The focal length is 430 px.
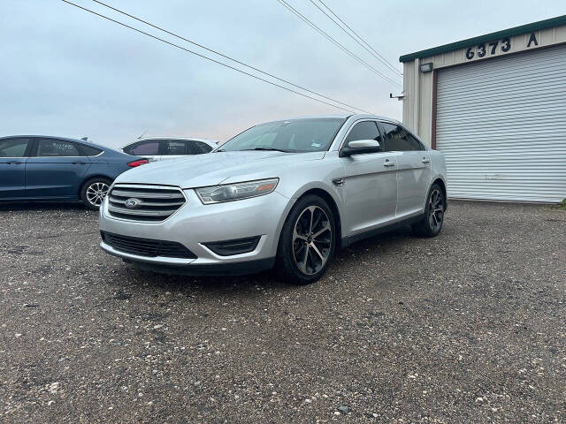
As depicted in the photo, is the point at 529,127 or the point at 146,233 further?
the point at 529,127

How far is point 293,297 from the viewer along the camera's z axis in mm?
3465

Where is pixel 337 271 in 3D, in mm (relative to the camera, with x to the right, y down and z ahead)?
(538, 590, 4227)

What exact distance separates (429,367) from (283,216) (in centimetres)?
156

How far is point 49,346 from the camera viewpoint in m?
2.66

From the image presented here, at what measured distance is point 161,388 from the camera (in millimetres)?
2217

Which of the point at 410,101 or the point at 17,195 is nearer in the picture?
the point at 17,195

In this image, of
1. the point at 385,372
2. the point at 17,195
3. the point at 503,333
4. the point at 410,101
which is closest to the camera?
the point at 385,372

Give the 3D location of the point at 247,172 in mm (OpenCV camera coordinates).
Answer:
(-283, -311, 3377)

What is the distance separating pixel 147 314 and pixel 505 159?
10875mm

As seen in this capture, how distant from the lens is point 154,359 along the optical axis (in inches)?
98.7

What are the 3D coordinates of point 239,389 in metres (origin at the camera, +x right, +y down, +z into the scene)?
(-0.23, 0.92, 2.21)

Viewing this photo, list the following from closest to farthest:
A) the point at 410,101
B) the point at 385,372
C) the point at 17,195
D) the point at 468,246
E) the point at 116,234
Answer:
the point at 385,372, the point at 116,234, the point at 468,246, the point at 17,195, the point at 410,101

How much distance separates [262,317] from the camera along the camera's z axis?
121 inches

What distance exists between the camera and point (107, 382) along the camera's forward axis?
2.27m

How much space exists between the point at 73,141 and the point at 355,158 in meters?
6.14

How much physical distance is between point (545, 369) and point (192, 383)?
1943 mm

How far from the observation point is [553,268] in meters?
4.38

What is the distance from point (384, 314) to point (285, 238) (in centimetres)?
96

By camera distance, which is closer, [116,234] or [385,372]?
[385,372]

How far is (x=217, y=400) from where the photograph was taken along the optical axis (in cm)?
211

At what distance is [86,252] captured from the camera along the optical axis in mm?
5016

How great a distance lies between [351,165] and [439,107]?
9407 millimetres
